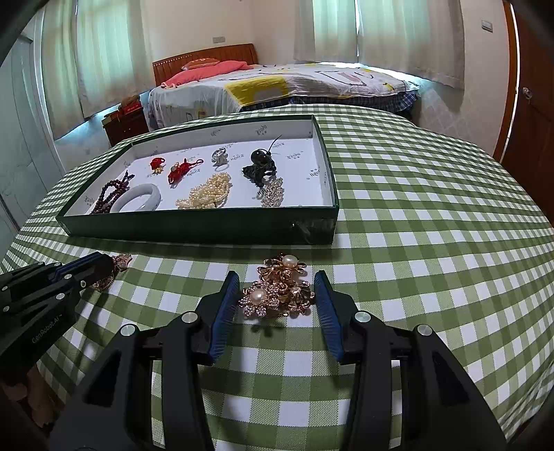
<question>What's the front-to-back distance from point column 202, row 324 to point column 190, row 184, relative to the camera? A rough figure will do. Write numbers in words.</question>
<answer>fifteen centimetres</answer>
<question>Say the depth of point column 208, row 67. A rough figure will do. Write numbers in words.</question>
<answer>one hundred sixty-seven centimetres</answer>
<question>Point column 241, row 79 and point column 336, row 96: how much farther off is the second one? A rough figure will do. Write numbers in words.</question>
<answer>fifteen centimetres</answer>
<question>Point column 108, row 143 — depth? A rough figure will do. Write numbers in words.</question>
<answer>one hundred seventy-four centimetres</answer>
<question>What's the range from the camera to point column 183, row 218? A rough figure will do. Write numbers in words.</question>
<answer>fourteen centimetres</answer>
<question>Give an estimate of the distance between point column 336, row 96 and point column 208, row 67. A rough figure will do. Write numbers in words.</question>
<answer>one hundred seventy-one centimetres</answer>
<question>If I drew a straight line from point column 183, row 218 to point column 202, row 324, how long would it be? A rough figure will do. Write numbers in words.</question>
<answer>nine centimetres</answer>
